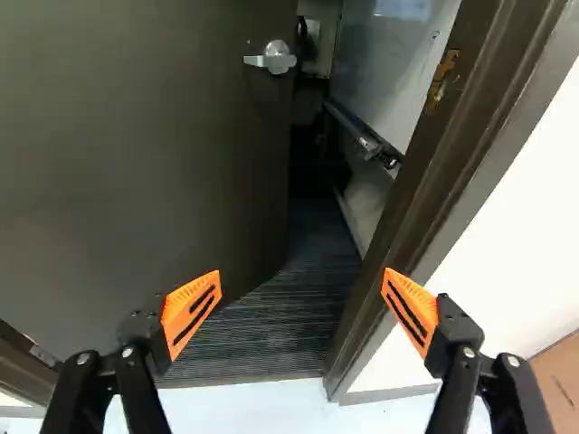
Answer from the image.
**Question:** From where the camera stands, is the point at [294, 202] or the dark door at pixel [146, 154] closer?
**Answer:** dark door at pixel [146, 154]

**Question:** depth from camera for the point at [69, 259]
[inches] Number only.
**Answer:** 21.0

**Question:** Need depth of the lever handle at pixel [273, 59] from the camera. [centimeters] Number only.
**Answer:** 55.6

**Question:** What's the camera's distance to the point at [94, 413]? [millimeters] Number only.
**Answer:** 90

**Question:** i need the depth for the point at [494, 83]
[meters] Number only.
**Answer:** 0.202

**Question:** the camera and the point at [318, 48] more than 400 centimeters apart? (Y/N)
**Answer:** N

